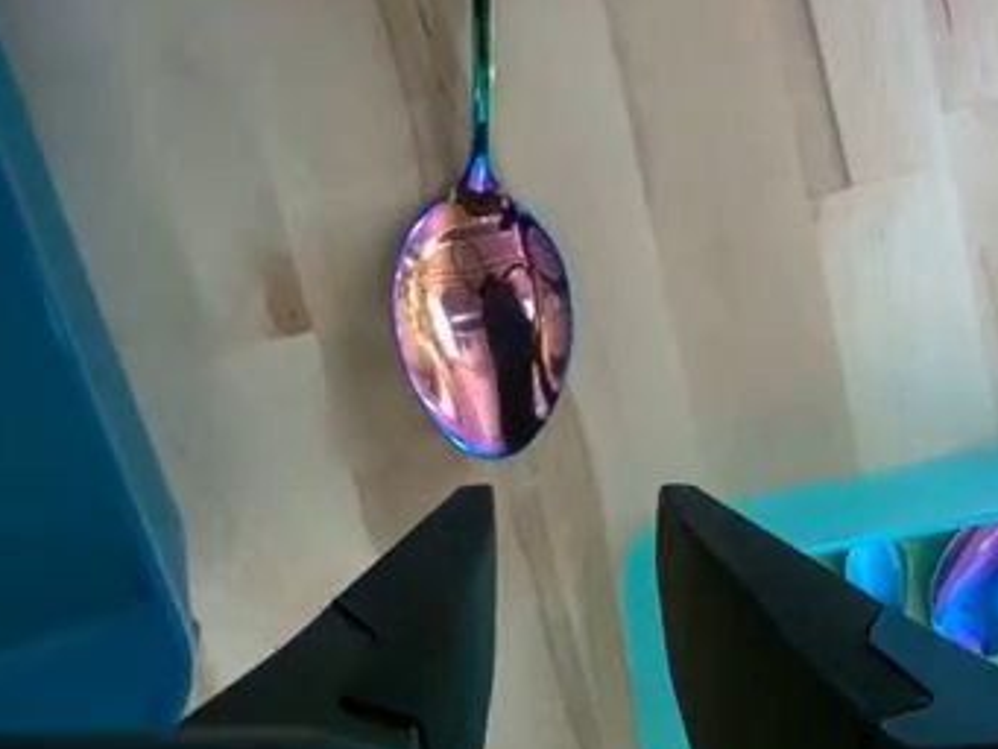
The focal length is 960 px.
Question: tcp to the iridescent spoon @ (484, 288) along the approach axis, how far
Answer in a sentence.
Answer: Along where the gripper points, the separation between its tips and the iridescent spoon @ (484, 288) is 11.2 centimeters.

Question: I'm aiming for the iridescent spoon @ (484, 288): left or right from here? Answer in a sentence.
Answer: Horizontally, the iridescent spoon @ (484, 288) is offset from the gripper to the left.

